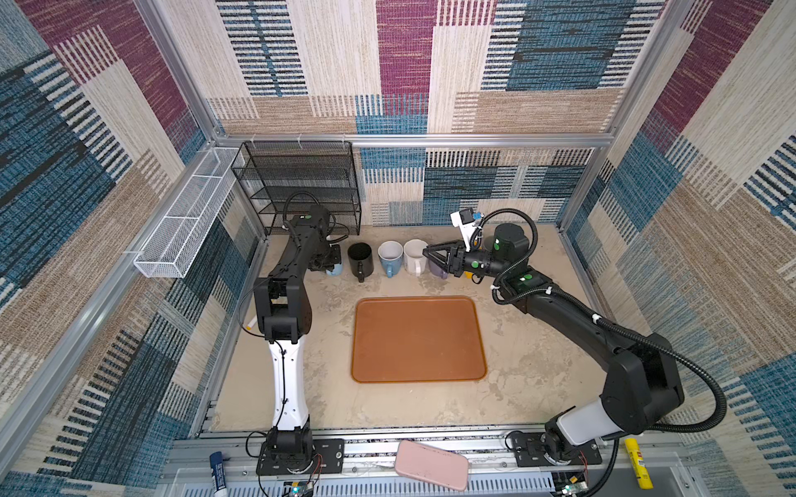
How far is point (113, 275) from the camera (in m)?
0.608
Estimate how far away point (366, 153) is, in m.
1.034
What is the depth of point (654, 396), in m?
0.451
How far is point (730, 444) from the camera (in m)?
0.651
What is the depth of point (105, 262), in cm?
60.9
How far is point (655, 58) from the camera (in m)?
0.789
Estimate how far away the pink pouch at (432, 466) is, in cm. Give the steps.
Edge pixels: (396, 456), (469, 475)
Actual size ~ 16.8 cm
Size in the image = sqrt((469 - 396)**2 + (475 - 456)**2) = 75 px
Focal length ~ 310 px
Distance from the camera = focal length * actual size / size in the image = 310 * 16.8 / 75 = 69.4 cm
